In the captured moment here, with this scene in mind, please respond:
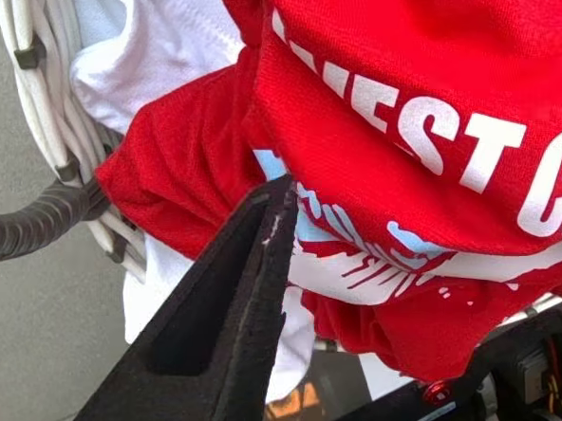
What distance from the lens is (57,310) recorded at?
666 mm

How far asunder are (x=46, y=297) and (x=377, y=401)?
350 millimetres

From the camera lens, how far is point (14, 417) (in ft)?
2.37

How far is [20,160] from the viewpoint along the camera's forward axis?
579 mm

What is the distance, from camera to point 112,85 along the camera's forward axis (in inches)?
8.59

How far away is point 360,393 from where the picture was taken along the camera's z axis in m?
0.49

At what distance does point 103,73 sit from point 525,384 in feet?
2.01

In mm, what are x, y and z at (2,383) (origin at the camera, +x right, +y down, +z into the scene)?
(-281, 179, 693)

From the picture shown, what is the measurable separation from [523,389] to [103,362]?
472 mm

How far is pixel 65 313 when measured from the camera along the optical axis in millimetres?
670

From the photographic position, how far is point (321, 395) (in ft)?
1.59

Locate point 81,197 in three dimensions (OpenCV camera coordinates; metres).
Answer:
(-0.066, -0.004, 0.224)

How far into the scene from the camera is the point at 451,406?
21.26 inches

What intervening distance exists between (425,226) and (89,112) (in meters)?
0.14

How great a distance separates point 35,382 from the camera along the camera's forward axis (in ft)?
2.31

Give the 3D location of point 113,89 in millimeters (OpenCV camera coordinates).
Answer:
(-54, -40, 220)
